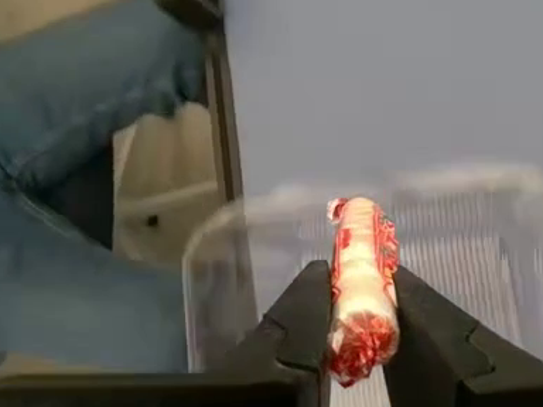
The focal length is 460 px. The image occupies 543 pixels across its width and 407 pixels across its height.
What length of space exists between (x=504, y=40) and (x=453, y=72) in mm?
32

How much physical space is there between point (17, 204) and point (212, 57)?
1.662 ft

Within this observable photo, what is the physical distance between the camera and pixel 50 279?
2.045 feet

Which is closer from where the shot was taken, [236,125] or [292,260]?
[292,260]

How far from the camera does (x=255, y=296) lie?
0.959 feet

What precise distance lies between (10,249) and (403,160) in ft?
1.93

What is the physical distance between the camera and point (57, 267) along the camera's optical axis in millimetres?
630

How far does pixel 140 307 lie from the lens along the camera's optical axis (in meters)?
0.57

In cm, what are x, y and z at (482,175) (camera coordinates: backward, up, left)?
(-24.4, 1.5, -11.8)

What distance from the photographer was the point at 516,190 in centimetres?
23.6

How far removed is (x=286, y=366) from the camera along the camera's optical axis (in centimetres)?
6.0

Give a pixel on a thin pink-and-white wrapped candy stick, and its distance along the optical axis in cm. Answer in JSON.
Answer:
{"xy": [361, 287], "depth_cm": 8.6}

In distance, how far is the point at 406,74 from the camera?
26.8 centimetres

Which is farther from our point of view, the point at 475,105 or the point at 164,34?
the point at 164,34

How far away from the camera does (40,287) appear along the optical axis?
62.2 centimetres

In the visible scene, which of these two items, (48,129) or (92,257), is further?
(48,129)

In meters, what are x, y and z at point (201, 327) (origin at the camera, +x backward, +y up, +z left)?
(-0.296, -0.078, 0.043)
